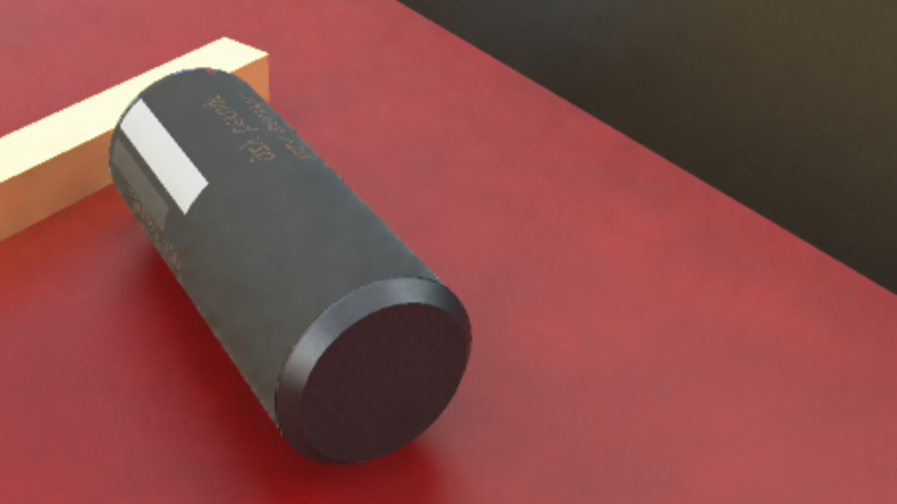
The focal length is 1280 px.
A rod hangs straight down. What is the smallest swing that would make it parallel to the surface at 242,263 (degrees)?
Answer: 41 deg
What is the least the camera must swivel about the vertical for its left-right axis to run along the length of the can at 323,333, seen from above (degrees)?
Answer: 59 deg
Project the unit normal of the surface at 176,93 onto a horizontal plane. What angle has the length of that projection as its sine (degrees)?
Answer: 16 deg
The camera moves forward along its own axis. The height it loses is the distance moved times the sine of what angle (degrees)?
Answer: 34 deg
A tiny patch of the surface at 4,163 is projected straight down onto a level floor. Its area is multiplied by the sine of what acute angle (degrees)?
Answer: 90 deg
